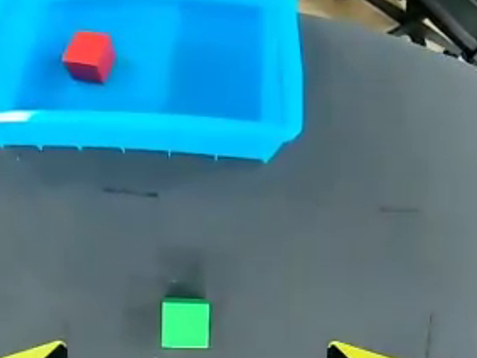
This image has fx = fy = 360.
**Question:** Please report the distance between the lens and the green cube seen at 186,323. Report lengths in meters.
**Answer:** 0.21

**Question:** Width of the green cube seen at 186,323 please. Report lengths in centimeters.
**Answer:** 3

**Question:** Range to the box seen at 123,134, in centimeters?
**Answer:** 21

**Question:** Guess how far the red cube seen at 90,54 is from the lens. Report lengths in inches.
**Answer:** 9

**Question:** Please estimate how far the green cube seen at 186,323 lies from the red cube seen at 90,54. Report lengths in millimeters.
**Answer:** 199

